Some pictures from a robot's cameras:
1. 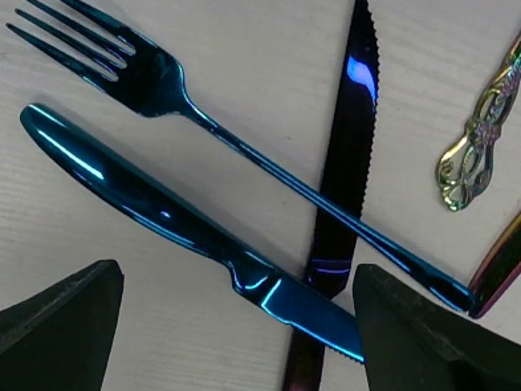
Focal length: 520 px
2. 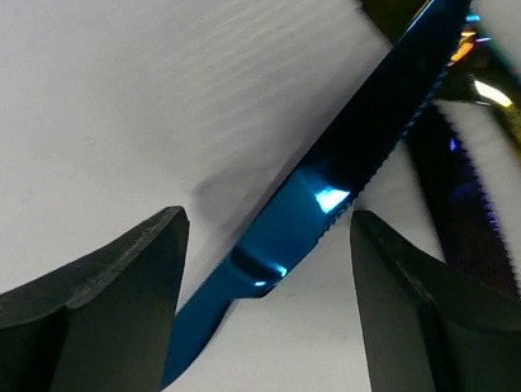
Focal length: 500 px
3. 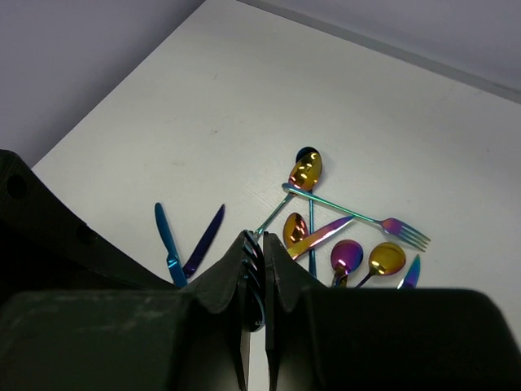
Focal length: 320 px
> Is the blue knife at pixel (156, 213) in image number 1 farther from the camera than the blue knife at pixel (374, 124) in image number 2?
yes
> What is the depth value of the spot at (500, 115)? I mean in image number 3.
45.0 cm
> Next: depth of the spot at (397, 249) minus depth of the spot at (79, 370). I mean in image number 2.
2.8 cm
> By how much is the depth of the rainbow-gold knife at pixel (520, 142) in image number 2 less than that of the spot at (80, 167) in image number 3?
49.1 cm
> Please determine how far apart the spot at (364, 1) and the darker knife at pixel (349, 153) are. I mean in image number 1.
5.5 cm
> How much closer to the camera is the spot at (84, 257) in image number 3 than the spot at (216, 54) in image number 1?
6.0 cm
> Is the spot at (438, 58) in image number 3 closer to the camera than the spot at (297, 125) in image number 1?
no
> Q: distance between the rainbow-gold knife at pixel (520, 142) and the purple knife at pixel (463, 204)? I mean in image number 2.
2.4 cm
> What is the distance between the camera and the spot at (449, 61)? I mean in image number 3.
50.7 cm
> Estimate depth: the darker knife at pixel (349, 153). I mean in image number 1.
20.3 cm
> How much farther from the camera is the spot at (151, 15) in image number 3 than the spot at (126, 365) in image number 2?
59.4 cm
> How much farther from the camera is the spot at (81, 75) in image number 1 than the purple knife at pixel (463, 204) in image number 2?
4.0 cm
